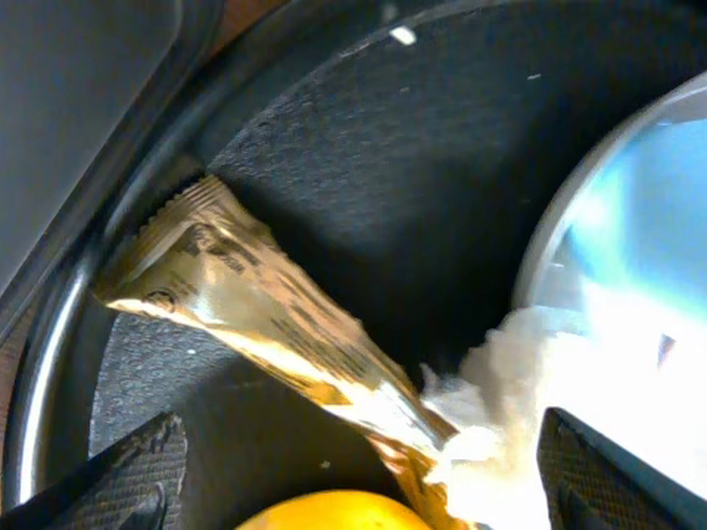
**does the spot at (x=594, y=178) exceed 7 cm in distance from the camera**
Yes.

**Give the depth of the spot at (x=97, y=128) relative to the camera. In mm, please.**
About 127 mm.

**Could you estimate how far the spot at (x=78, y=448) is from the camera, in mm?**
About 146 mm.

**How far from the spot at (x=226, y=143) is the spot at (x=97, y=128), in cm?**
About 3.3 cm.

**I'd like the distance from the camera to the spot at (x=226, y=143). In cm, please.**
About 13.5 cm.

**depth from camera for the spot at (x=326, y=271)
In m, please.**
About 0.156 m.

